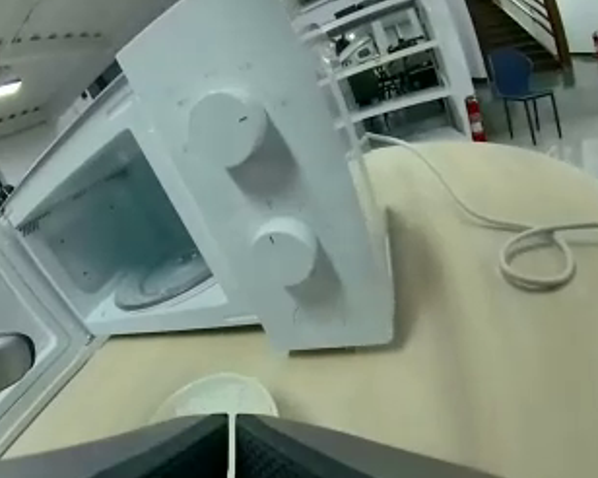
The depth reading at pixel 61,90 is 322.8 cm.
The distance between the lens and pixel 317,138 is 14.5 cm.
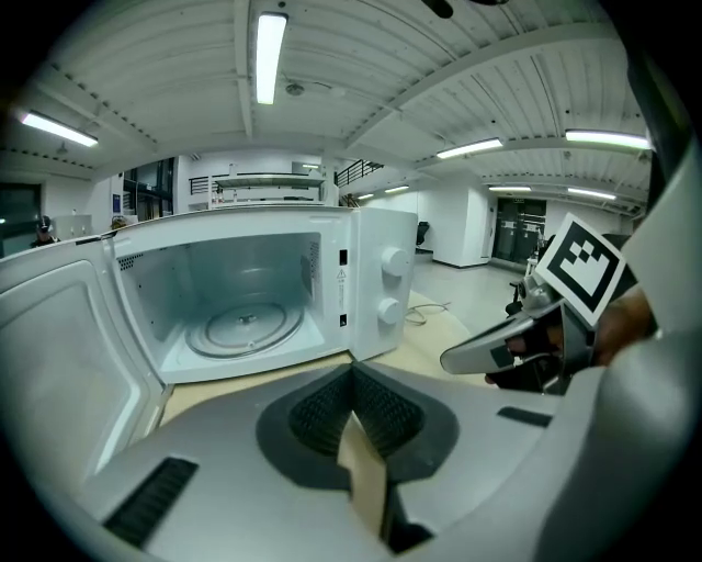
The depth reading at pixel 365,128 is 228.2 cm.
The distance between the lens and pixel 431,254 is 496.7 cm.
